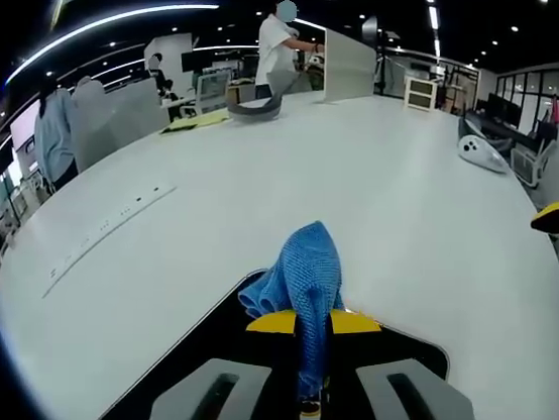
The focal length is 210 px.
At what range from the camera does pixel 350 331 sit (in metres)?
0.07

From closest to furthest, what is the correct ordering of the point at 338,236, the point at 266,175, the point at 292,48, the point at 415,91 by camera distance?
the point at 338,236 → the point at 266,175 → the point at 415,91 → the point at 292,48

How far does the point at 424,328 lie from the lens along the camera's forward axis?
0.11 m

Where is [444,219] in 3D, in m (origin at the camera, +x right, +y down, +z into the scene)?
(0.190, 0.010, 0.193)

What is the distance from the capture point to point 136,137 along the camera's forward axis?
2.415ft

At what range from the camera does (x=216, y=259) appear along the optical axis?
0.18 m

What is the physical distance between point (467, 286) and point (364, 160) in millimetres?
255

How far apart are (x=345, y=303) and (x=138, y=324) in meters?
0.17

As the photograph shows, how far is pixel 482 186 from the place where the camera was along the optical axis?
0.25 metres

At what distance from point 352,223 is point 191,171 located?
0.28 meters

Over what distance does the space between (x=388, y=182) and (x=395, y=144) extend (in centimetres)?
18.5

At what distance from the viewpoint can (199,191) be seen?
0.924 feet

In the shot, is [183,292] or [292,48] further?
[292,48]

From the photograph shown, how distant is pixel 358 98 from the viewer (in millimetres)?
1054

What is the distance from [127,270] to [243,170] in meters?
0.22

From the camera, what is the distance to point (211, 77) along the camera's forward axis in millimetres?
2000

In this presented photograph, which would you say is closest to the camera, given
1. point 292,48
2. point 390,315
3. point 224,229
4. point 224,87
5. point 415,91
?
point 390,315

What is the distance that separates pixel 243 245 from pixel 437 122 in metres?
0.91

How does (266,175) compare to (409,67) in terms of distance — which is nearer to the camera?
(266,175)

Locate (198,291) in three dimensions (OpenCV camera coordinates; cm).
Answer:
(-6.7, 6.4, 15.5)

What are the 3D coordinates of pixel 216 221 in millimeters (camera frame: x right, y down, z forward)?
(-69, 12, 225)

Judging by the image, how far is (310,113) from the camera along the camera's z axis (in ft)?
2.14

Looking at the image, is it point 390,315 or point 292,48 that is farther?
point 292,48
